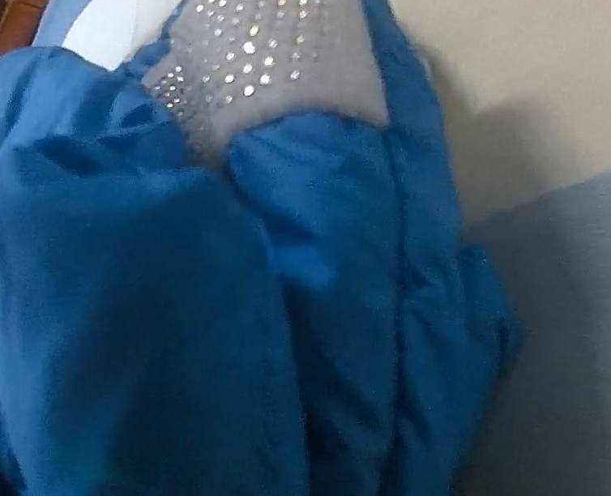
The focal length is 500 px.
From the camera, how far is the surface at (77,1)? 0.419 m.
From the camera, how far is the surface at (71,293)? 0.061 m.
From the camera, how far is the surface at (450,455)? 0.078 m.
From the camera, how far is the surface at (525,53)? 0.084 m.
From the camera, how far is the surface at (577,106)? 0.080 m.
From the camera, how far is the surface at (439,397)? 0.078 m.
